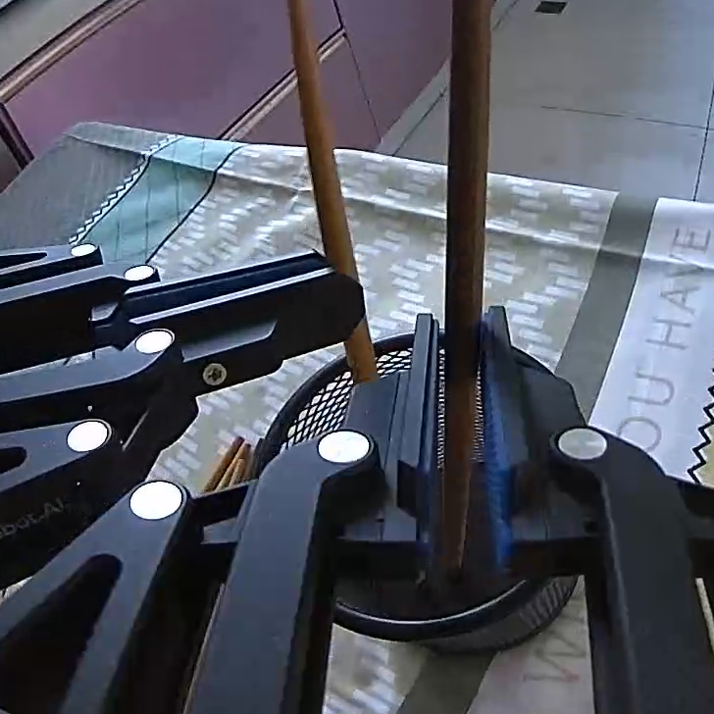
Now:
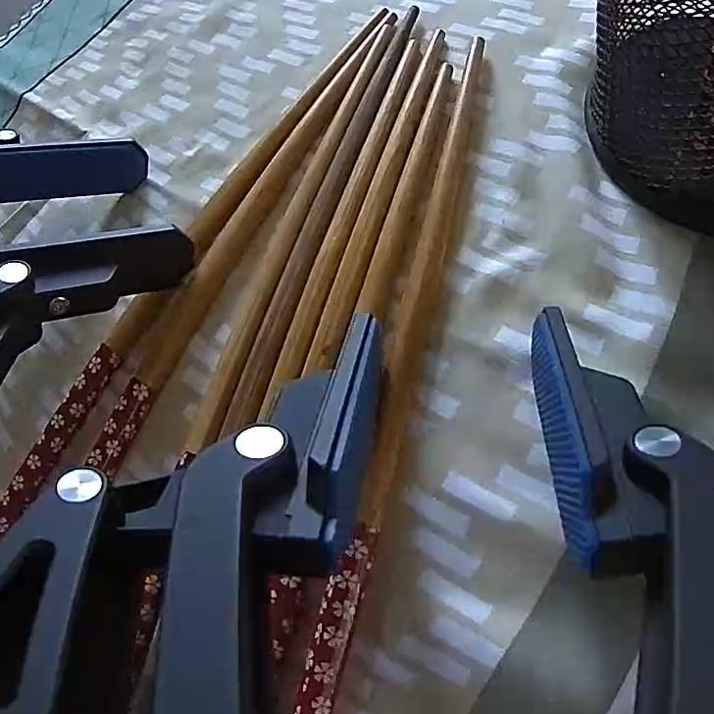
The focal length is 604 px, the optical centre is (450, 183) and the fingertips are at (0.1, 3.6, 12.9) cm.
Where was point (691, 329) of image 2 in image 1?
[413, 710]
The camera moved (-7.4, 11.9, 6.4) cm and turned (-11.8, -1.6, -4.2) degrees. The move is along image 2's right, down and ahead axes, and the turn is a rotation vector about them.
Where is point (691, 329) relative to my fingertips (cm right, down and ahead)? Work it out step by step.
Match in image 1: (413, 710)
Lens distortion: too large to triangulate
Estimated depth ~ 12.3 cm
Right of the camera ~ 5.3 cm
Down from the camera ~ 3.2 cm
From the fingertips = (right, down, depth) - fingertips = (5.3, 3.2, 12.3) - (0.1, 3.6, 12.9) = (5.2, -0.4, -0.6) cm
Between the fingers? no
